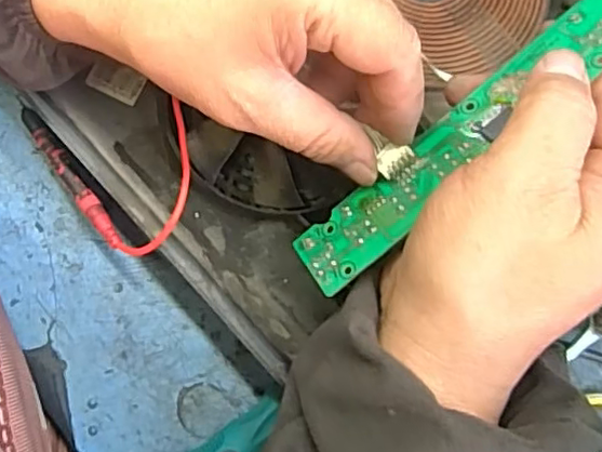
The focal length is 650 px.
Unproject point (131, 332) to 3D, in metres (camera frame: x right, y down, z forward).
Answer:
(-0.090, 0.054, 0.345)

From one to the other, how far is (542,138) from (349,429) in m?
0.120

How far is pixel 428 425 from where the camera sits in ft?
0.731

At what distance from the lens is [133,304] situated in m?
0.346

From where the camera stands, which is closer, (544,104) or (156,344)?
(544,104)

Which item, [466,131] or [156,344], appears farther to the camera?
[156,344]

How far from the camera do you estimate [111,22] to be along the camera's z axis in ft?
0.775

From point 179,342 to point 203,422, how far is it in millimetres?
41

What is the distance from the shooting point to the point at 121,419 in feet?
1.114

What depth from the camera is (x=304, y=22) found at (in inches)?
8.60

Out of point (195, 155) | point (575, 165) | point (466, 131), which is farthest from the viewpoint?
point (195, 155)

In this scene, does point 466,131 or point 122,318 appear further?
point 122,318

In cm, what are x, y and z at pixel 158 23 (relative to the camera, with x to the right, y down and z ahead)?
(-5.4, -7.6, 22.9)

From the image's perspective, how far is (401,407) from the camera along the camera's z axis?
0.226m

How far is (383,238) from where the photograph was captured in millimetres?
269

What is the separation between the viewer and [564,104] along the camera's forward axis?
0.748 ft

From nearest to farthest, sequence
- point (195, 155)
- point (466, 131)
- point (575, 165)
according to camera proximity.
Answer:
point (575, 165) < point (466, 131) < point (195, 155)

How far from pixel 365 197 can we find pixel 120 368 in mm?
160

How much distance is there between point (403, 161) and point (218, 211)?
11.3cm

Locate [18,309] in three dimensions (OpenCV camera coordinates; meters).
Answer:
(-0.148, 0.042, 0.335)

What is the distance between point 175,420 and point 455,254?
0.187 meters

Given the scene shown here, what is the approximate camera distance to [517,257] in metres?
0.223

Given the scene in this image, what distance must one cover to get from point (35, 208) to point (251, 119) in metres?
0.162
